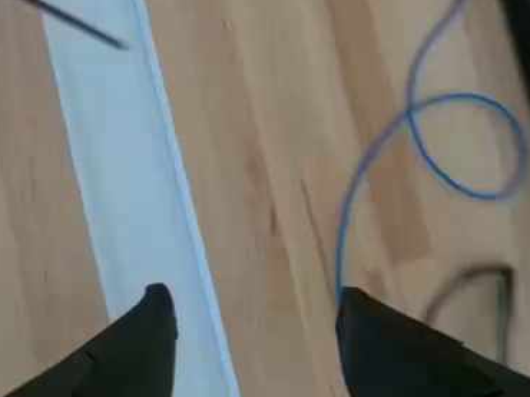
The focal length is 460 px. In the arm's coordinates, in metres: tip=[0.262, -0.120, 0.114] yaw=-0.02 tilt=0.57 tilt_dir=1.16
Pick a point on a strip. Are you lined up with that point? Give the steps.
Strip: pixel (121, 188)
Going straight down, the gripper lands at: (180, 308)
Error right in the picture ≈ -0.031 m
Error up in the picture ≈ 0.057 m
Picture right, in the arm's axes = (cos(yaw), sin(yaw)) = (cos(-0.02), sin(-0.02)) = (1.000, -0.020)
Picture up, in the arm's axes = (-sin(yaw), cos(yaw)) = (0.020, 1.000)
Move = error right * picture right + error up * picture up = -0.031 * (1.000, -0.020) + 0.057 * (0.020, 1.000) = (-0.030, 0.058) m
Target = tip + move = (0.262, -0.120) + (-0.030, 0.058) = (0.232, -0.062) m
Length of the move = sqrt((-0.030)^2 + 0.058^2) = 0.065 m
Lined up (within 0.02 m)? 0.065 >= 0.02, so no
